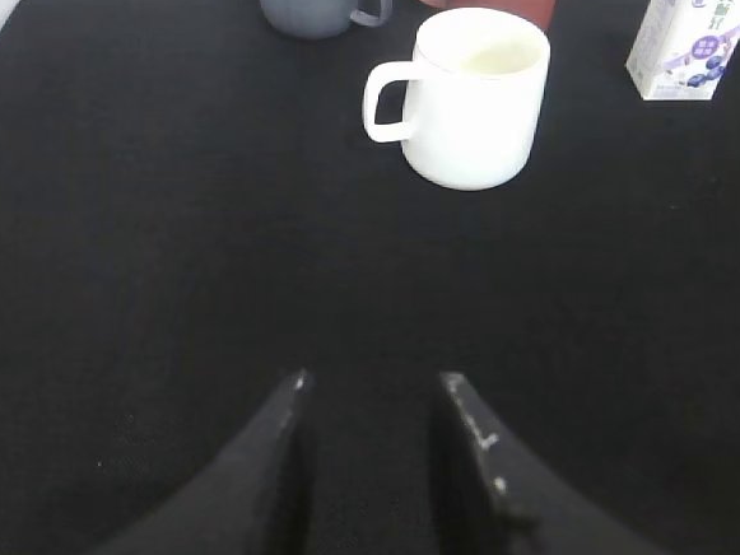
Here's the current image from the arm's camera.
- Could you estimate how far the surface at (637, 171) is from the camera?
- Approximately 43.4 cm.
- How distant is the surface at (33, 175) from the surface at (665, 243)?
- Approximately 40.7 cm.
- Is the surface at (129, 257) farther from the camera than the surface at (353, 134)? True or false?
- False.
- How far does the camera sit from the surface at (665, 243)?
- Approximately 39.0 cm.
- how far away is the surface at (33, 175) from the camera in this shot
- Approximately 41.2 cm.
